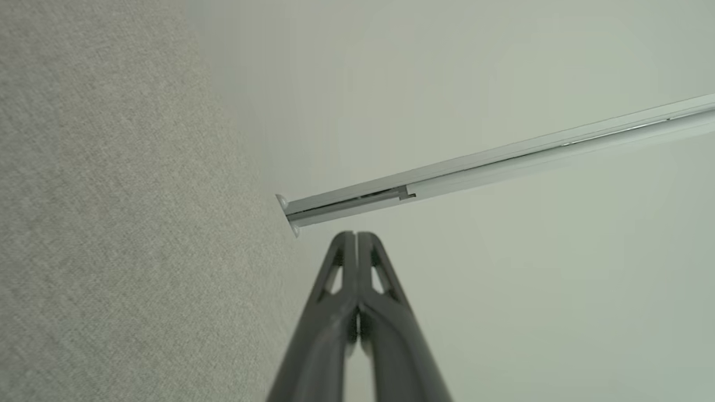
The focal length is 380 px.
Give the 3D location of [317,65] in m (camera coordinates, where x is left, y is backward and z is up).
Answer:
(0.076, -0.719, 0.253)

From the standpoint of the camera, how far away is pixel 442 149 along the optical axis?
79.6cm

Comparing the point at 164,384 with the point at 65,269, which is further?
the point at 164,384

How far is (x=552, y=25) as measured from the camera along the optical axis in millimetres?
668

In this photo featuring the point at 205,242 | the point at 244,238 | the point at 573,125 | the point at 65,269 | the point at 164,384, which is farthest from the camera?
the point at 573,125

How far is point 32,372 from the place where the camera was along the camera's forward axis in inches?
5.22

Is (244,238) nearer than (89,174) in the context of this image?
No

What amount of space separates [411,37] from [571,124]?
366mm

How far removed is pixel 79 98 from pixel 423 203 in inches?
28.61

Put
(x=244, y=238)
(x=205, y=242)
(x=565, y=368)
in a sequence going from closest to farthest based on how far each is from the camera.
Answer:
1. (x=205, y=242)
2. (x=244, y=238)
3. (x=565, y=368)

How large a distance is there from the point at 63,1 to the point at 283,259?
24.7 cm

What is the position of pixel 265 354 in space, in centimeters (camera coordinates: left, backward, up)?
(6.9, -27.9, -11.5)

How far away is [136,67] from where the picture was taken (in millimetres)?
240

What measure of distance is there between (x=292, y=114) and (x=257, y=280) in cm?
51.6

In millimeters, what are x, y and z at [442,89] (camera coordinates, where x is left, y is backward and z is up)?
(-164, -740, 214)

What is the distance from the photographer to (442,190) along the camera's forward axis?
2.753 feet

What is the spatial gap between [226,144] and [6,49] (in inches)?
6.66

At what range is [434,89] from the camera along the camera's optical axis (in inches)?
29.13

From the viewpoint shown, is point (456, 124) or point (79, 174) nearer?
point (79, 174)

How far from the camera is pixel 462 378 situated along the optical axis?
1.10 meters

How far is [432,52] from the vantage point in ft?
2.32

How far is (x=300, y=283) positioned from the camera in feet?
1.26

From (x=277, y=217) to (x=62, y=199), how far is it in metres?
0.23
